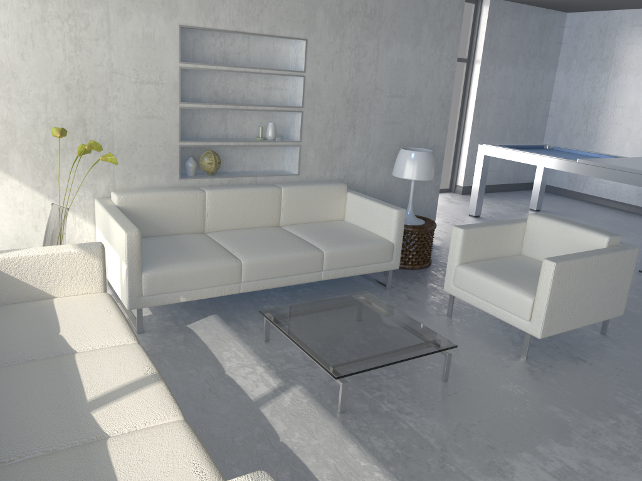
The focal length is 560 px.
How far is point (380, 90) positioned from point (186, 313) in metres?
2.35

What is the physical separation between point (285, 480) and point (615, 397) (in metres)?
1.76

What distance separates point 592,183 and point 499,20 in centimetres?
255

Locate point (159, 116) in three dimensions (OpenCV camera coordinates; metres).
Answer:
(-1.04, -0.80, 3.59)

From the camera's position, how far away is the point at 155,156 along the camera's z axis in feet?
12.0

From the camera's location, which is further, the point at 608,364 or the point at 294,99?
the point at 294,99

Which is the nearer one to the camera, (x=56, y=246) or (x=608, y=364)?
(x=56, y=246)

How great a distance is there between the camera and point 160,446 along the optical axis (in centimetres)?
160

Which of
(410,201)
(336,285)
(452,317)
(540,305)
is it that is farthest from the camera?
(410,201)

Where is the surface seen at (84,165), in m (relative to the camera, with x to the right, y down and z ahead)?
(-1.46, -0.46, 3.44)

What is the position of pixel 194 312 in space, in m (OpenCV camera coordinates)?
(-0.77, 0.44, 3.37)

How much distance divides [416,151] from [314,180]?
32.1 inches

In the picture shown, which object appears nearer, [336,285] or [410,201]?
[336,285]

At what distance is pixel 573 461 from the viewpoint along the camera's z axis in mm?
2267

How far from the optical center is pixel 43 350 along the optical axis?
2082mm

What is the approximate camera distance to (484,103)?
7.36m

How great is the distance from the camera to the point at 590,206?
747 cm

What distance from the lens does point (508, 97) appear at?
756 centimetres

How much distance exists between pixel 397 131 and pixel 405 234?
0.91 m

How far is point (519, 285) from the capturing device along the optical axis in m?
3.12

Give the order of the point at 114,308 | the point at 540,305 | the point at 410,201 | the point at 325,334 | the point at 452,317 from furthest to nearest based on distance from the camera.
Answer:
1. the point at 410,201
2. the point at 452,317
3. the point at 540,305
4. the point at 325,334
5. the point at 114,308

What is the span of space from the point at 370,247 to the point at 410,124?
4.82 ft

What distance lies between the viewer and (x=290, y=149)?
4315 millimetres
